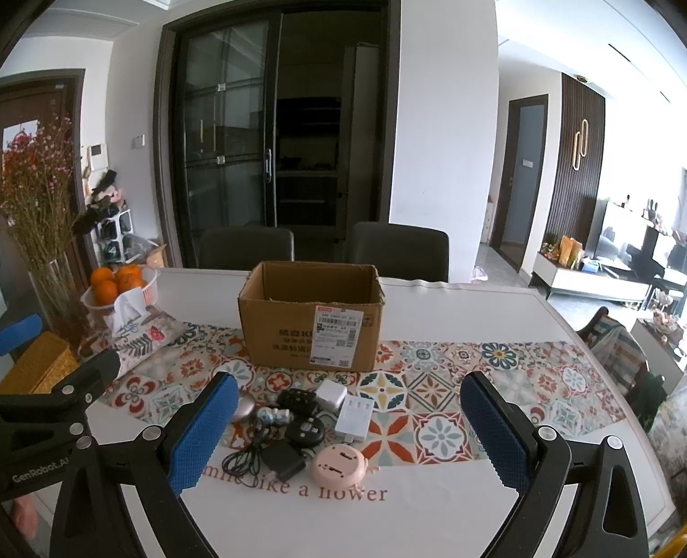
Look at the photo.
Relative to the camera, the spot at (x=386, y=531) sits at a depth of 239 millimetres.
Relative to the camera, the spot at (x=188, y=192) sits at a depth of 1719 millimetres.
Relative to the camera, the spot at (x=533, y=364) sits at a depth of 509 millimetres.
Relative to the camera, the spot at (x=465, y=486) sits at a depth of 287 millimetres.
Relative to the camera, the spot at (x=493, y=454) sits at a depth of 73 millimetres.
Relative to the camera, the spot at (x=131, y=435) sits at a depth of 315 millimetres.
